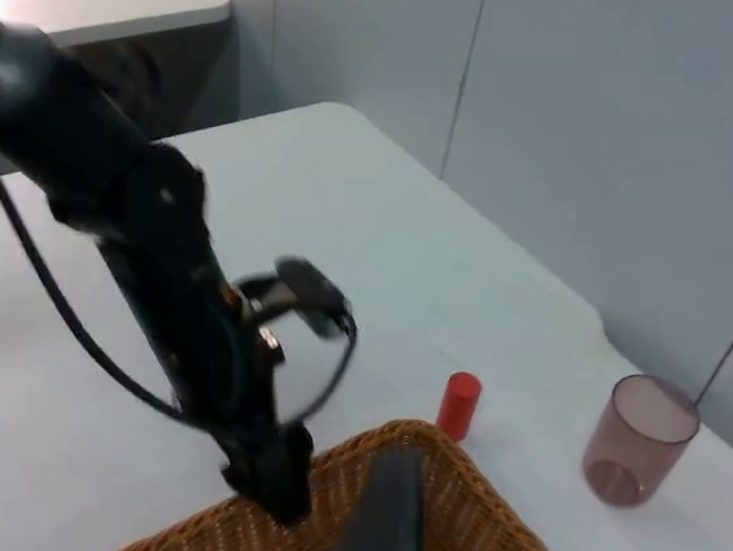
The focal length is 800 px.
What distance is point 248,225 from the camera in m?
0.902

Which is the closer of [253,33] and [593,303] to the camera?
[593,303]

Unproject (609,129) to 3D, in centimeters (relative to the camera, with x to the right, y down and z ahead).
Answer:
(23.7, -14.3, 79.0)

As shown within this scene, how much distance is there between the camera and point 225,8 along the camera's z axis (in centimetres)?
136.6

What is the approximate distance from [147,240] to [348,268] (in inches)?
18.09

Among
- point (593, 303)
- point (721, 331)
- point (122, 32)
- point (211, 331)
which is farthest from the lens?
point (122, 32)

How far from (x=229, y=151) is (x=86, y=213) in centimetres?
61.1

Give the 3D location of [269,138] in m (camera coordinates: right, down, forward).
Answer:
(-0.125, -0.177, 1.048)

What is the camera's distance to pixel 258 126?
42.02 inches

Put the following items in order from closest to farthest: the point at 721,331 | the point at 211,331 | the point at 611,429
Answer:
the point at 211,331 < the point at 611,429 < the point at 721,331

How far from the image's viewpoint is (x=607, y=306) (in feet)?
2.848

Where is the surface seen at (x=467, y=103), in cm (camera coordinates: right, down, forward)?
(12.0, -20.3, 95.4)

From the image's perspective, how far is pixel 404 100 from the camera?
106.0 cm

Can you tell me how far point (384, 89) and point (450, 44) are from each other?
0.519ft

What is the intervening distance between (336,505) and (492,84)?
513 millimetres

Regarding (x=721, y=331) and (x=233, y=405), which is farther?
(x=721, y=331)

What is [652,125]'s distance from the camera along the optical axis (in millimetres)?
746

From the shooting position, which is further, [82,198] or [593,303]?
[593,303]

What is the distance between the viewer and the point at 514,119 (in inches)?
35.32

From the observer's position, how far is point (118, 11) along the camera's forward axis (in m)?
1.282

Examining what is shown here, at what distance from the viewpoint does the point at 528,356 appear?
2.643ft

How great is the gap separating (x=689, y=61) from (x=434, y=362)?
13.86 inches

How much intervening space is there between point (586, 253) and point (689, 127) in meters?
0.192
